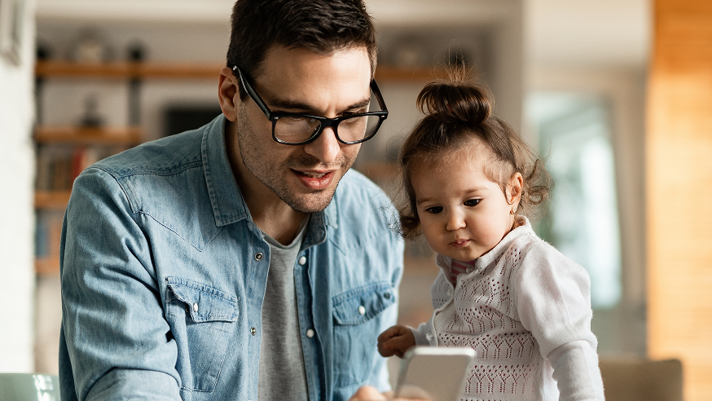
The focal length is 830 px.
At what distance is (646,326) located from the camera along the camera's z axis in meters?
4.82

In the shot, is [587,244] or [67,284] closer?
[67,284]

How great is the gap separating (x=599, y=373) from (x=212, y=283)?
0.58 metres

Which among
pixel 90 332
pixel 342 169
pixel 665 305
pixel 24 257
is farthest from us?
pixel 665 305

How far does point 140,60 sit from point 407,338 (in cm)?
477

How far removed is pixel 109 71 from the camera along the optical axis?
5575 millimetres

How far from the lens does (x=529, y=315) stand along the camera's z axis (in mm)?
1095

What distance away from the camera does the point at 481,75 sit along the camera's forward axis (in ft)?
18.9

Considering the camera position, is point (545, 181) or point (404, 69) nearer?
point (545, 181)

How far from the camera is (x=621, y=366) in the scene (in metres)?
2.01

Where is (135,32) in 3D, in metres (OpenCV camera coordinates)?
(-1.53, -1.17, 5.85)

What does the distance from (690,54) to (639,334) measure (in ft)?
5.65

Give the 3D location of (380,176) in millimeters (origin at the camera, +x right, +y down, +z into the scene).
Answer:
(166, -159, 5548)

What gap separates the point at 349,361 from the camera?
1492 mm

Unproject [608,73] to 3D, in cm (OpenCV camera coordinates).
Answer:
(150, -75, 497)

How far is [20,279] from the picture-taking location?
347 centimetres

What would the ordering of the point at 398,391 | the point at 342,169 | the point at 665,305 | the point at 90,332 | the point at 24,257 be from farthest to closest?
the point at 665,305 → the point at 24,257 → the point at 342,169 → the point at 90,332 → the point at 398,391

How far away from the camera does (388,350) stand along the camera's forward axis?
132 cm

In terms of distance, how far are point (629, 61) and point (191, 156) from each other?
414 cm

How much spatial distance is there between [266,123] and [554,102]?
3.96m

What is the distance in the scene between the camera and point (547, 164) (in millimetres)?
1496

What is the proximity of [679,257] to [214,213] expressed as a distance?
423 cm
